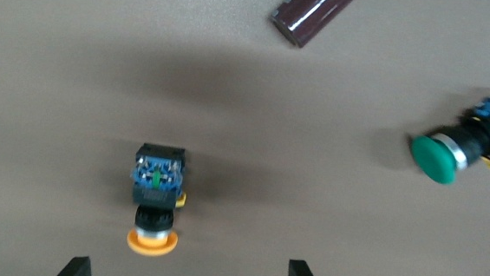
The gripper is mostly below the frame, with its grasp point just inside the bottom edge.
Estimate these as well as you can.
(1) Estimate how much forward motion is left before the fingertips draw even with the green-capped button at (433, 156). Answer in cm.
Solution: 8
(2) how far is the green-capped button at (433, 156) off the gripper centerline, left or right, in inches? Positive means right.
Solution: 7
